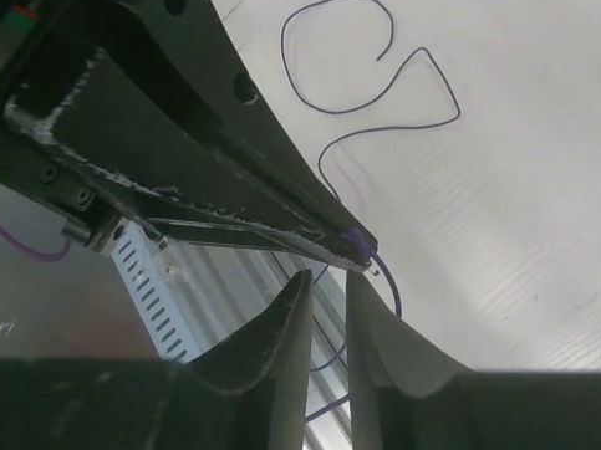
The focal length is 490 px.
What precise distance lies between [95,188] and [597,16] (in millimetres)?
340

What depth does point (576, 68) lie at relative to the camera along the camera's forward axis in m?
0.316

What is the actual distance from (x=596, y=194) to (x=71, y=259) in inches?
18.08

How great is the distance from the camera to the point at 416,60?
0.369 m

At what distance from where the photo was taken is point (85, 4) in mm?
102

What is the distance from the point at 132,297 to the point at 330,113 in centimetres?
24.0

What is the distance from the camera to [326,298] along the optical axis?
14.35 inches

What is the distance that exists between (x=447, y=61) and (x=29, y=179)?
313mm

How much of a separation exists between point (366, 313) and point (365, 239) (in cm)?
7.0

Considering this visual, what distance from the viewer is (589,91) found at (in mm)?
310

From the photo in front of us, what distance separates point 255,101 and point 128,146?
4.1 centimetres

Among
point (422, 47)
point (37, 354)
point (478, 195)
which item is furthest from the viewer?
point (37, 354)

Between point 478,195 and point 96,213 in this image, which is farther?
point 478,195

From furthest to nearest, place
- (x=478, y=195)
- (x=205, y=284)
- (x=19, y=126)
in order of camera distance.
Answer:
(x=205, y=284) → (x=478, y=195) → (x=19, y=126)

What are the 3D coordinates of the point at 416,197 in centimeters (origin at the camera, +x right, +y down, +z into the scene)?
(8.4, -2.0, 34.9)

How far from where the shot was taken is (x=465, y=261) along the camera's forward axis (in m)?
0.325

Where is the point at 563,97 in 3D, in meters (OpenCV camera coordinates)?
(0.177, -0.086, 0.316)

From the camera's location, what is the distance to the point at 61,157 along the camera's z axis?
0.352 feet

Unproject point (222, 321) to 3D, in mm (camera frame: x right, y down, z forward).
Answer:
(-63, 79, 400)

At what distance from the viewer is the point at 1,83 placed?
0.096 meters

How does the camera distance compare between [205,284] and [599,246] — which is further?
[205,284]

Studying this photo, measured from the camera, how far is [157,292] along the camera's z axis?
0.434 m

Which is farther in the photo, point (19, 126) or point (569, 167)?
point (569, 167)
